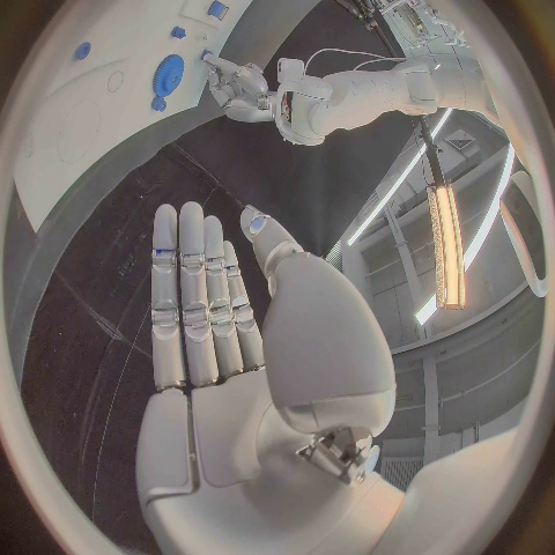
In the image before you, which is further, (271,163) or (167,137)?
(271,163)

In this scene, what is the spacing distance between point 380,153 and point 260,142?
3.038ft

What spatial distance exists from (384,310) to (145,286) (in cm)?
286.1

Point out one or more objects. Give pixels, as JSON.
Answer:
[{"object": "flat palm", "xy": [226, 347]}]

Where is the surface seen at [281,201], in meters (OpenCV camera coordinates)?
(0.062, -0.431, 1.065)

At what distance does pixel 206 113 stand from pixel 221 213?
563 millimetres

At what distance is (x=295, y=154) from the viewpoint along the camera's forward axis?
35.03 inches

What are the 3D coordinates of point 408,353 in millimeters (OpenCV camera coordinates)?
(1527, 682, 1291)

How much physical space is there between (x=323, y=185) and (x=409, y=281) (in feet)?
5.621

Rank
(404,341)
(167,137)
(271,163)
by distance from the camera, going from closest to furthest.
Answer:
(167,137)
(271,163)
(404,341)

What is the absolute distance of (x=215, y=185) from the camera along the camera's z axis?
0.901 m

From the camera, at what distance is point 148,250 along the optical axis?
598 mm

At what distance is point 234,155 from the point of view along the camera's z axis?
33.24 inches

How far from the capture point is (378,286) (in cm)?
234.2

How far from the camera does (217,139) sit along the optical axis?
772mm

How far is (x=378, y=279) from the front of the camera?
2.377 m

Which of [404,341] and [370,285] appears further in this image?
[370,285]

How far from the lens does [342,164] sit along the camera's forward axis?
95.1 centimetres
